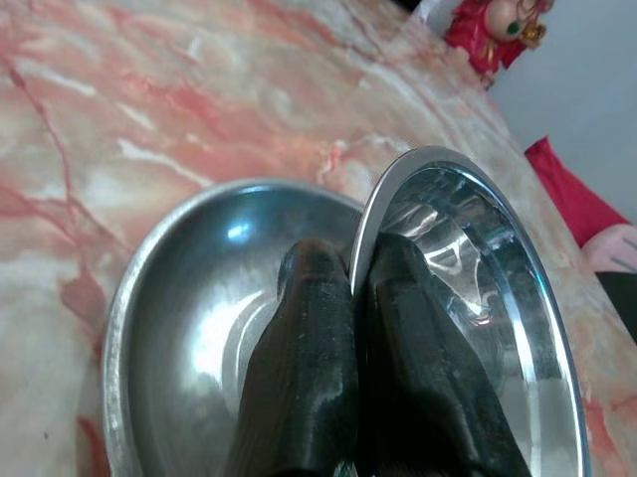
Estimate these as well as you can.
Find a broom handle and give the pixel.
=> I can't tell, because I don't see any broom handle.
Where in the image do you see any dish, and how far from the camera (in cm)?
=> (179, 298), 15.9 cm
Locate a bowl with one point.
=> (478, 268)
